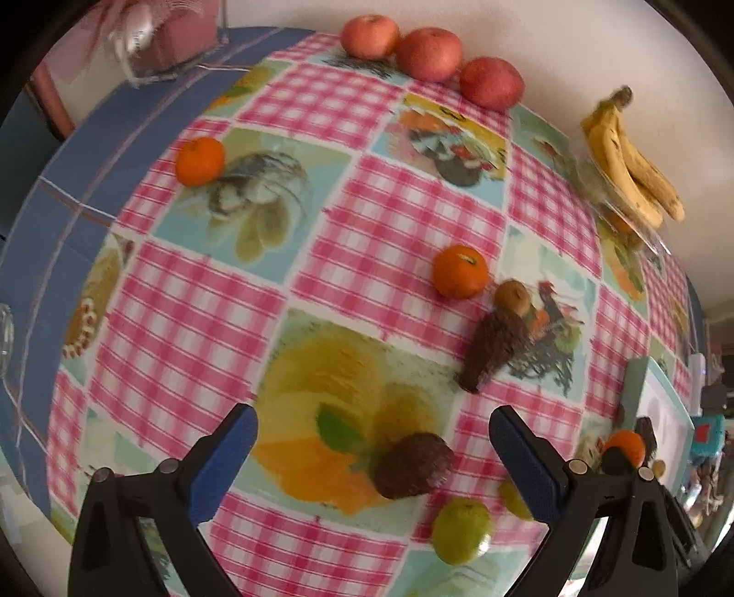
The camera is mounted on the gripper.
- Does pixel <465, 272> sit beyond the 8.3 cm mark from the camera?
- Yes.
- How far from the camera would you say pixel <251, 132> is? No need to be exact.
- About 18 cm.
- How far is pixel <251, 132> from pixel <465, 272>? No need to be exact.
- About 20 cm.
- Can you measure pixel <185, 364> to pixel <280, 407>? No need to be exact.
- About 7 cm.
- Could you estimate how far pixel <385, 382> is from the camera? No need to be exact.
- About 16 cm.
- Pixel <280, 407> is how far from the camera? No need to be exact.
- About 15 cm.
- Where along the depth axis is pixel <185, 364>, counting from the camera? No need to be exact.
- About 14 cm.
